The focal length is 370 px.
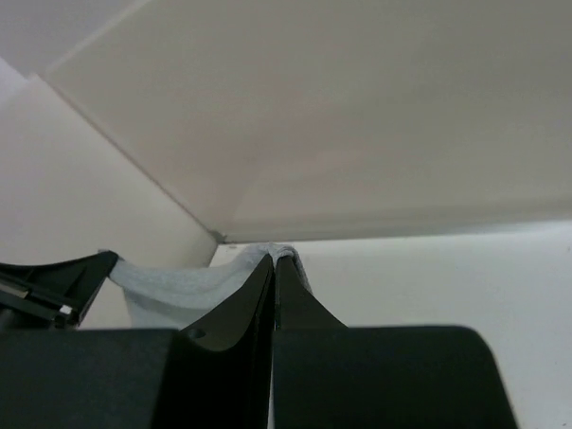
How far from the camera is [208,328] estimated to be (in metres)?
0.079

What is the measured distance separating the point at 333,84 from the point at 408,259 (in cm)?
34.8

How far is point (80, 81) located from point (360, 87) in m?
0.527

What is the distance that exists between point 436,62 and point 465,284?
13.85 inches

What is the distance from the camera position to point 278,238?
904mm

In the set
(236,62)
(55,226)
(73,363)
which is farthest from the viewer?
(55,226)

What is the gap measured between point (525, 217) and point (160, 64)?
63.7cm

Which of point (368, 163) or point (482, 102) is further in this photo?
point (368, 163)

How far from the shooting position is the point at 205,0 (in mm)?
469

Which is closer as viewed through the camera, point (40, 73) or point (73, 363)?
point (73, 363)

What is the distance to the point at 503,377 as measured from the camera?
1.603 ft

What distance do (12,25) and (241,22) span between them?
440 millimetres

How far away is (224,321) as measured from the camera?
83 mm

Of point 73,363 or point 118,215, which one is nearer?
point 73,363

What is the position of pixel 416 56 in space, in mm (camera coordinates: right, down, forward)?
(154, -188, 437)

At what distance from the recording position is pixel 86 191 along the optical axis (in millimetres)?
803

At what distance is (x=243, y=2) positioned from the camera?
45.2 centimetres

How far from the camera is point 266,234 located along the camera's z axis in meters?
0.934

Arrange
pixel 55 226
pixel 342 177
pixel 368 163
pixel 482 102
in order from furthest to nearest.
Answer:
1. pixel 55 226
2. pixel 342 177
3. pixel 368 163
4. pixel 482 102

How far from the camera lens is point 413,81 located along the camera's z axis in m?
0.466

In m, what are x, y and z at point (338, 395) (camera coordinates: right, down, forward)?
(0.004, 0.015, 0.030)

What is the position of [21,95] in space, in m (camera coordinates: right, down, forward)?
(-0.506, -0.228, 0.708)

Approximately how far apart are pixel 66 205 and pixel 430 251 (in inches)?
28.49
